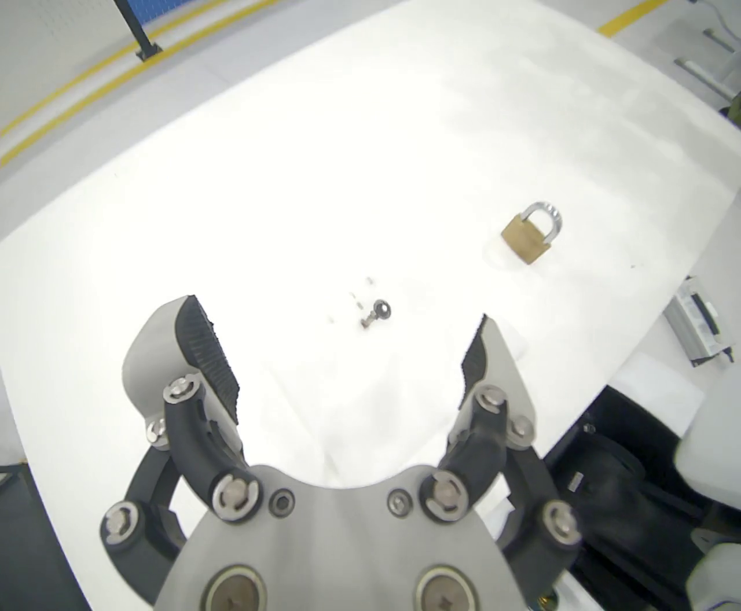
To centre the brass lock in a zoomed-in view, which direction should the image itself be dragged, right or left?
left
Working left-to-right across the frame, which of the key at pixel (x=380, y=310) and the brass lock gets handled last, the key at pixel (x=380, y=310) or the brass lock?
the brass lock
